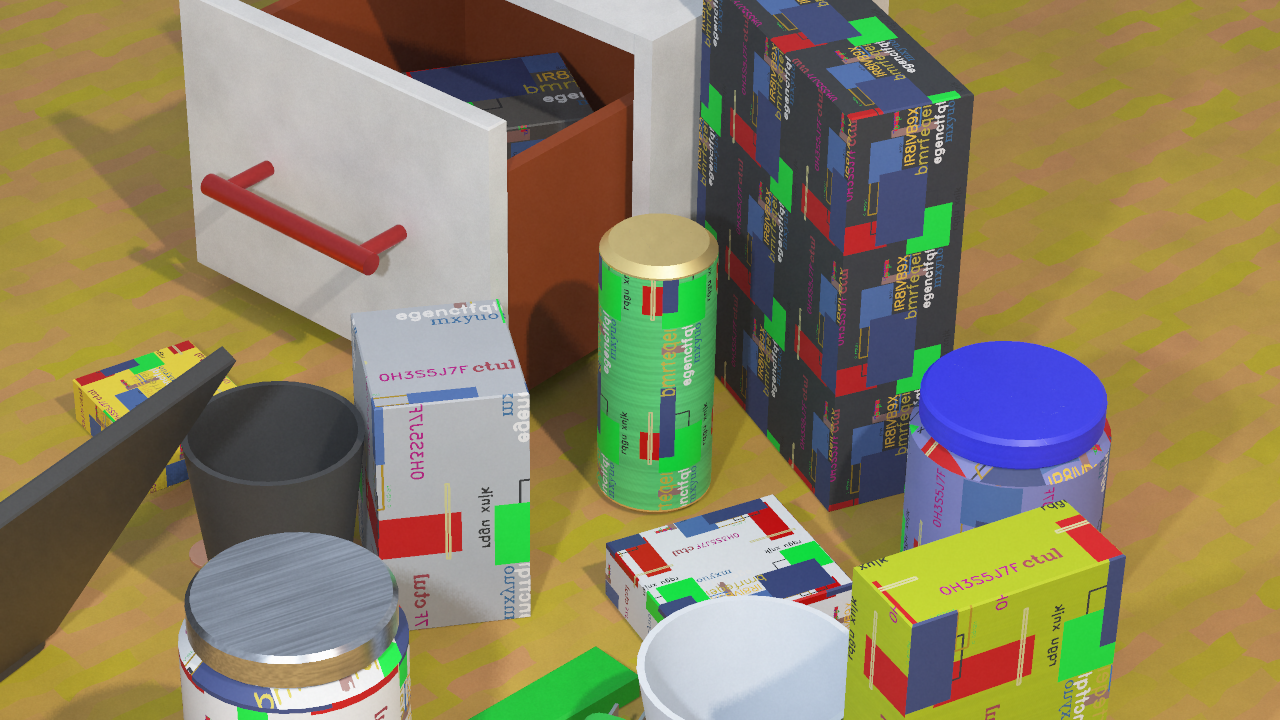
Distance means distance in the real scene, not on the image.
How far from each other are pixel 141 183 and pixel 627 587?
0.455 m

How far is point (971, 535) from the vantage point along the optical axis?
1.198 m

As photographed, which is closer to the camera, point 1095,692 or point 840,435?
point 1095,692

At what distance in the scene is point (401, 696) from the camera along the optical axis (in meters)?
1.204

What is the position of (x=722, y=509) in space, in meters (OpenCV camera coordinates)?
(0.037, 0.067, 1.452)

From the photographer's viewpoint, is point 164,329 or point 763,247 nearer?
point 763,247

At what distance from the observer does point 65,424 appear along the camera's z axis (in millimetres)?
1551

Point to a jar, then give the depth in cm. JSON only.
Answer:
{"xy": [294, 634], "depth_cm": 117.4}

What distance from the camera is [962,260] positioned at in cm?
168.7

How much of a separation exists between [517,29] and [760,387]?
27.3cm

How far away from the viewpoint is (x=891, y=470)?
4.931ft

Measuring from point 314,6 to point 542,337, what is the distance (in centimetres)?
21.7

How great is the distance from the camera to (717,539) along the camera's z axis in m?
1.433

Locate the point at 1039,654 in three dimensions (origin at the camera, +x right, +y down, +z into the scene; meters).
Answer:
(0.146, 0.108, 1.195)

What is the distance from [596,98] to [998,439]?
16.10 inches

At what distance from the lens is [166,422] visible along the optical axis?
1244mm

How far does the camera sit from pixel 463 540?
4.599ft

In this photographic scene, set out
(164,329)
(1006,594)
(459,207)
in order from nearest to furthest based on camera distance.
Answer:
1. (1006,594)
2. (459,207)
3. (164,329)
